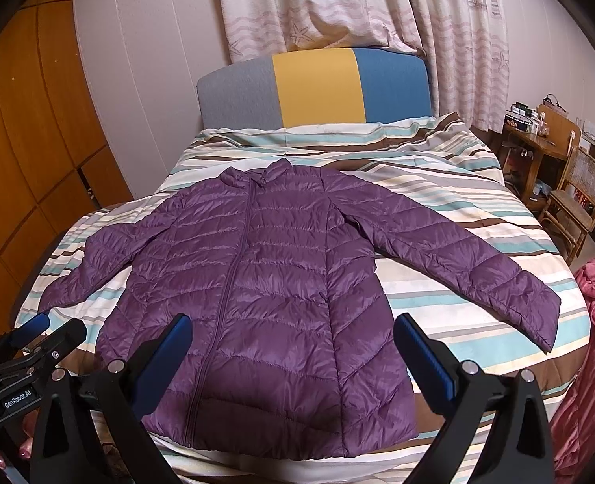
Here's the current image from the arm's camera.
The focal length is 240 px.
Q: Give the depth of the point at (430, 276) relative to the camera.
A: 12.7 inches.
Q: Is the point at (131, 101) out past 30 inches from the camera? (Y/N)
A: Y.
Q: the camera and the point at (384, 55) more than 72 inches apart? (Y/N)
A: N.
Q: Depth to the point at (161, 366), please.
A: 2.9 inches.
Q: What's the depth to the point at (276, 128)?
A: 39.4 inches.
